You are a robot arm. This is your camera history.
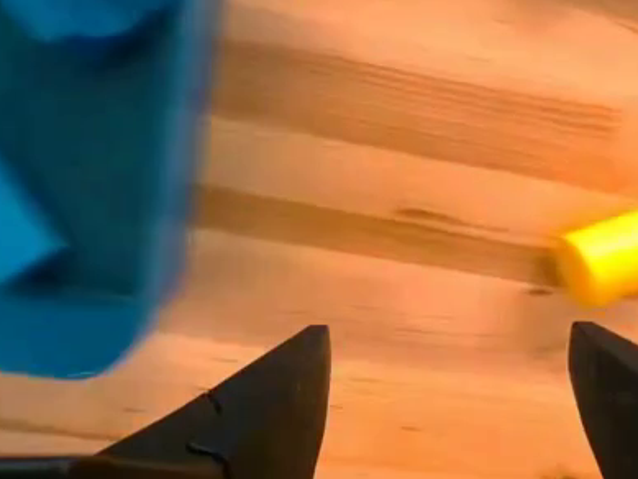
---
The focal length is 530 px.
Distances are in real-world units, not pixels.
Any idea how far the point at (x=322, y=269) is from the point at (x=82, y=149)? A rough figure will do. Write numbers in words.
Ten centimetres
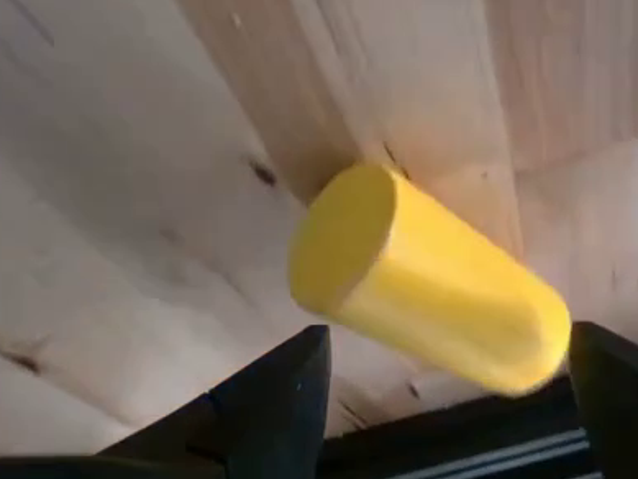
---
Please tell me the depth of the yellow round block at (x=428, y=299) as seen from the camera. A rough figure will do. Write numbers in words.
Ten centimetres
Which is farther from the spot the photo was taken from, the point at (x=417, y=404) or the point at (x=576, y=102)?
The point at (x=417, y=404)
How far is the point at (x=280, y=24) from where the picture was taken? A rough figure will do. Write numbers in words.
Nine centimetres
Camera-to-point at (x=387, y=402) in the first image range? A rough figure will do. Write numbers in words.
Twenty-three centimetres
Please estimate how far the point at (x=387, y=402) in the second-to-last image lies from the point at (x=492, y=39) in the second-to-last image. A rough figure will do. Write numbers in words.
Sixteen centimetres
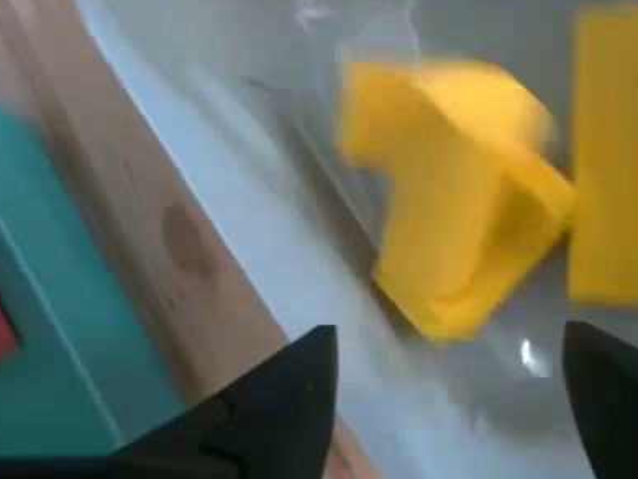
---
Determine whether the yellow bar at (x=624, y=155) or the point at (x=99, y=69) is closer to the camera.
The yellow bar at (x=624, y=155)
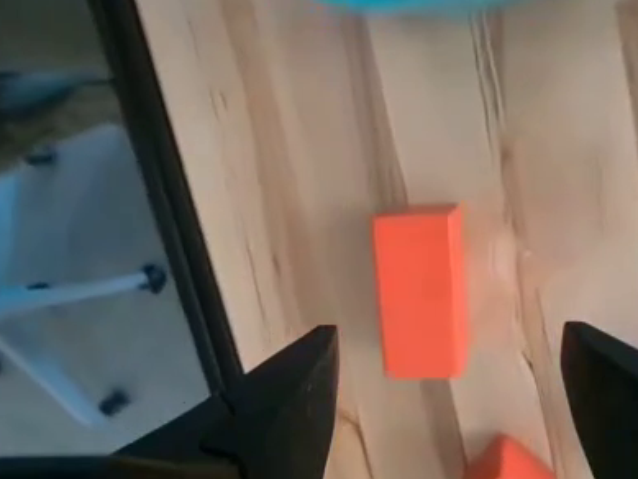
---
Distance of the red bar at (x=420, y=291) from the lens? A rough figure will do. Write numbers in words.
Eighteen centimetres
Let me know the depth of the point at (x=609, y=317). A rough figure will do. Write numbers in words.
Nineteen centimetres
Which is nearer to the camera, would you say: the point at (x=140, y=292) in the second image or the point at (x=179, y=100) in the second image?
The point at (x=179, y=100) in the second image
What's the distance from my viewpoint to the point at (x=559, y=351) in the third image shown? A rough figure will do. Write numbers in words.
Eighteen centimetres
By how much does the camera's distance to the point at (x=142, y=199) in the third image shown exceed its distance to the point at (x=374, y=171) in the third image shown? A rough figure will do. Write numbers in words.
Four centimetres
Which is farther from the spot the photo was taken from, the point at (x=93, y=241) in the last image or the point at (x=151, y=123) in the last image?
The point at (x=93, y=241) in the last image
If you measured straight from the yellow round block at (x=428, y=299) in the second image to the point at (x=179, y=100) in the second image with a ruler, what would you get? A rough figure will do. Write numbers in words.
Six centimetres
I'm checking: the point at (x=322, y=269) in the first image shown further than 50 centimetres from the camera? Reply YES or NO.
NO
